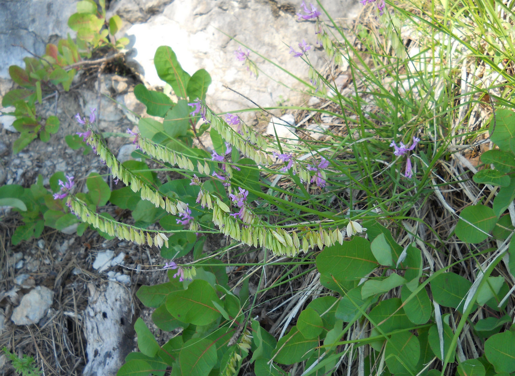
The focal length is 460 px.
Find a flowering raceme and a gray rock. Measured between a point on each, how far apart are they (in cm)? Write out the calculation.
Flowering raceme: pixel (404, 152), depth ≈ 37.2 cm
Gray rock: pixel (33, 306), depth ≈ 55.6 cm
Gap across the image ≈ 42.8 cm
Depth gap = 55.6 − 37.2 = 18.4 cm
Total distance = √(gap across the image² + depth gap²) = √(42.8² + 18.4²) = 46.6 cm
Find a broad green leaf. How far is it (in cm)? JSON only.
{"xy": [347, 260], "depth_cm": 37.5}
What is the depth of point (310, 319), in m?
0.377
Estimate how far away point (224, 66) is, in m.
0.659
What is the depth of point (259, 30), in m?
0.658
